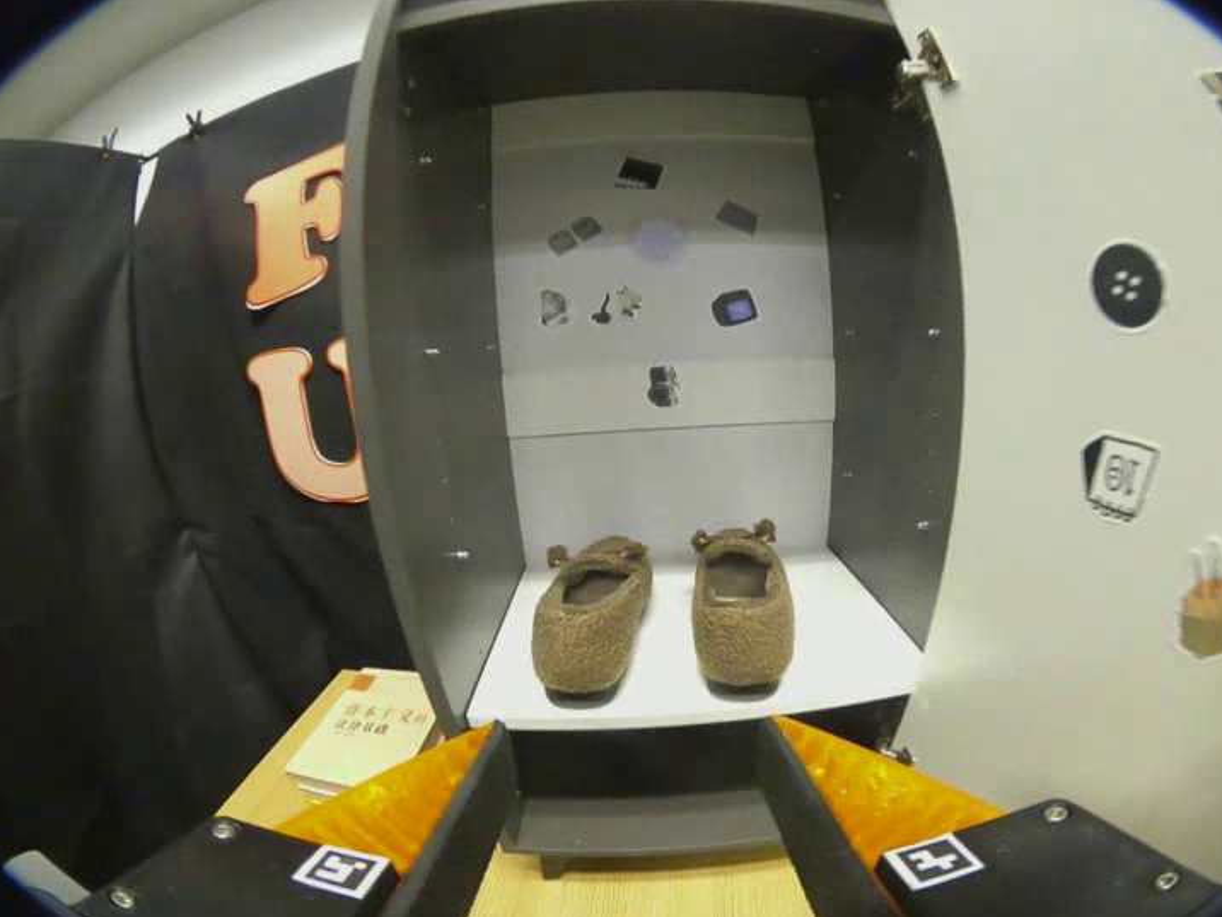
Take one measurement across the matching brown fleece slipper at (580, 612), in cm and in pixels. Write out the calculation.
Actual span ≈ 6.8 cm
Edge pixels: (539, 603), (637, 626)
Span in pixels = sqrt((637 - 539)^2 + (626 - 603)^2) = 101 px
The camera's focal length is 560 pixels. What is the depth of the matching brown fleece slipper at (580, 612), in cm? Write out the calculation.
Depth = focal length * actual span / span in pixels = 560 * 6.8 / 101 = 37.7 cm
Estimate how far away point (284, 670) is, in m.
0.90
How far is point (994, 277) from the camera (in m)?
0.24
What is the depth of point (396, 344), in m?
0.30
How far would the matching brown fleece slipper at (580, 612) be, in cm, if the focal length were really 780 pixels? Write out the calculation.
Depth = focal length * actual span / span in pixels = 780 * 6.8 / 101 = 52.5 cm
